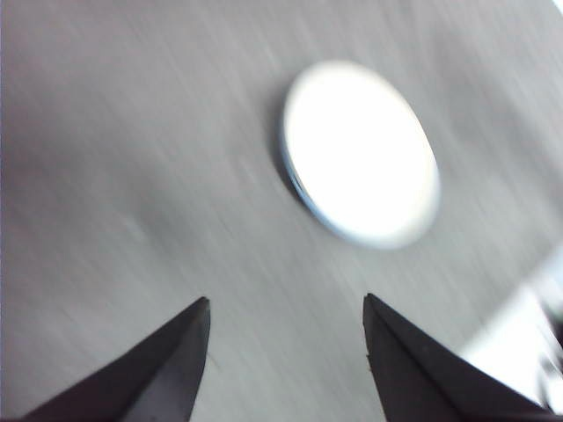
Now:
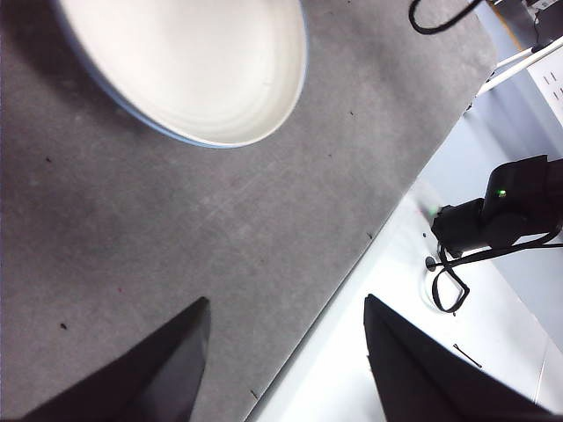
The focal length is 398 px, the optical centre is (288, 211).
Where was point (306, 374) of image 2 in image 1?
out of view
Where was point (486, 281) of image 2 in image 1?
out of view
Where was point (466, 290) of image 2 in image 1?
out of view
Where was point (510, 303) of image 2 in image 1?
out of view
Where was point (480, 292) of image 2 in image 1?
out of view
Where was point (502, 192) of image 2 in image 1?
out of view
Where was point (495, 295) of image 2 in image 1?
out of view
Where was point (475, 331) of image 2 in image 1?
out of view
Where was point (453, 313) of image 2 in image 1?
out of view
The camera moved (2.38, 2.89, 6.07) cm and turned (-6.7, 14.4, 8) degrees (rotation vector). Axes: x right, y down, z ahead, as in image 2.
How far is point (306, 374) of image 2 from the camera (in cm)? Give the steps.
Match in image 1: out of view, so can't triangulate
Depth by eye ≈ 36.8 cm
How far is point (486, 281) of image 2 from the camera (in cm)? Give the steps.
Match in image 1: out of view, so can't triangulate
Depth by eye ≈ 57.2 cm
